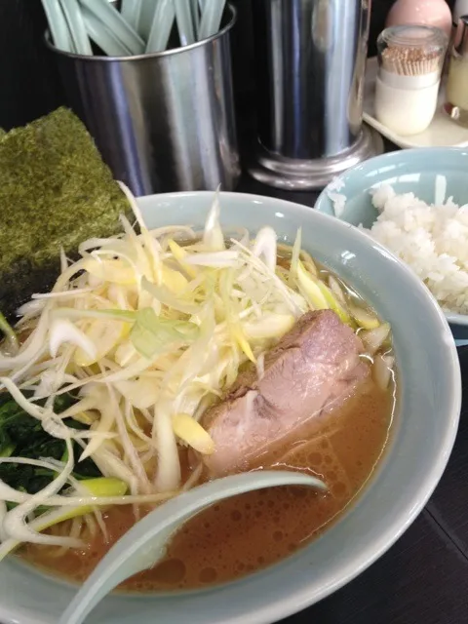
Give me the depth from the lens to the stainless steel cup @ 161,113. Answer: approx. 474 millimeters
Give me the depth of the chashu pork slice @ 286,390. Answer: approx. 367 millimeters
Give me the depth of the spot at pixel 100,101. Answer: approx. 469 millimeters
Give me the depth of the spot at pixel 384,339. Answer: approx. 393 millimeters
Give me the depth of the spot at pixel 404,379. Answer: approx. 376 millimeters
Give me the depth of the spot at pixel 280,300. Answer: approx. 400 millimeters
